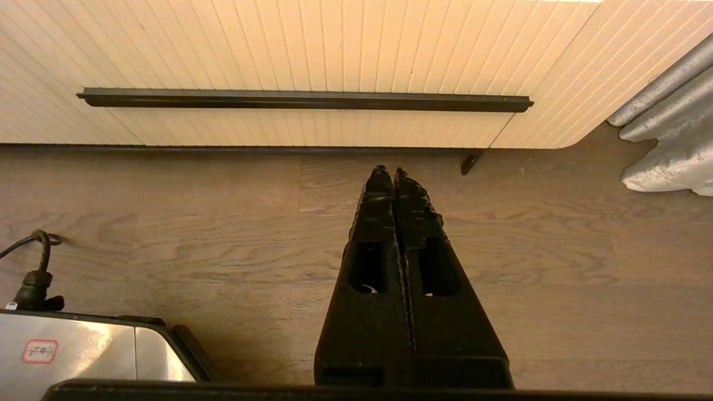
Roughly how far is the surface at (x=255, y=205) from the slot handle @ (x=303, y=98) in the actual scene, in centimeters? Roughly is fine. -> 30 cm
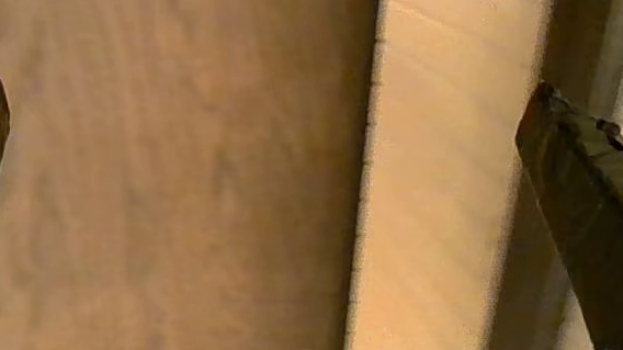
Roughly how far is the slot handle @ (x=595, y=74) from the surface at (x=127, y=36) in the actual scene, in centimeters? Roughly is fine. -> 29 cm
